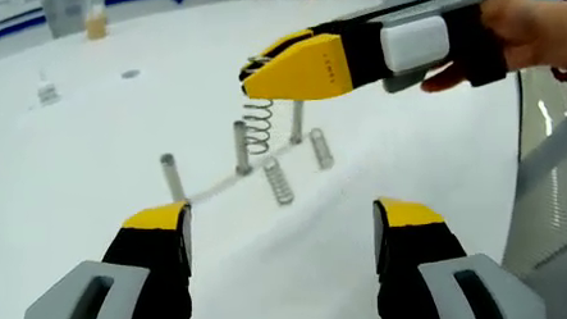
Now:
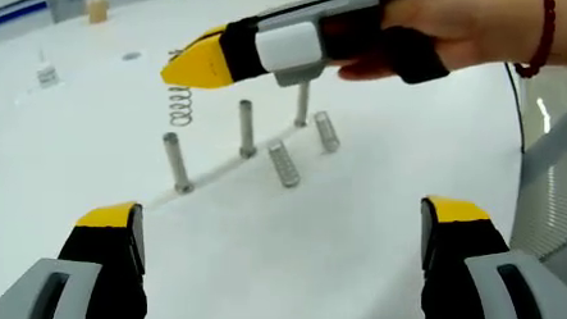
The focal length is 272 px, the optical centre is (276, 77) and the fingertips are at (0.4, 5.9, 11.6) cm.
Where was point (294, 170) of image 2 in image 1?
[289, 187]
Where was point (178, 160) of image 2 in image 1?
[175, 180]
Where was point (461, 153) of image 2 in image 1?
[457, 163]
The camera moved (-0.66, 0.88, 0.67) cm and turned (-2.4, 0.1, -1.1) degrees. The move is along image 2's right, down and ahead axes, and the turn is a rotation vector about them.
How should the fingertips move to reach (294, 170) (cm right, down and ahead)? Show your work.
In image 1: (289, 187)
Lens distortion: small
Corrected for the turn = (289, 187) rotated by (2.4, -0.1, 1.1) degrees = (286, 174)
Shift in x = 286 − 294 = -8 px, too small to triangulate
Depth ≈ 23.4 cm
Right of the camera ≈ 1.6 cm
Down from the camera ≈ 8.3 cm
Offset = (right, down, depth) − fingertips = (1.6, 8.3, 23.4) − (0.4, 5.9, 11.6) = (1.2, 2.4, 11.8) cm
Between the fingers? no
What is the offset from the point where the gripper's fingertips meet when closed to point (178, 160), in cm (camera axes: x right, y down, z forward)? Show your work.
In image 1: (175, 180)
Lens distortion: too large to triangulate
Depth ≈ 19.3 cm
Right of the camera ≈ -7.5 cm
Down from the camera ≈ 6.4 cm
Offset = (right, down, depth) − fingertips = (-7.5, 6.4, 19.3) − (0.4, 5.9, 11.6) = (-7.9, 0.5, 7.7) cm
Between the fingers? no
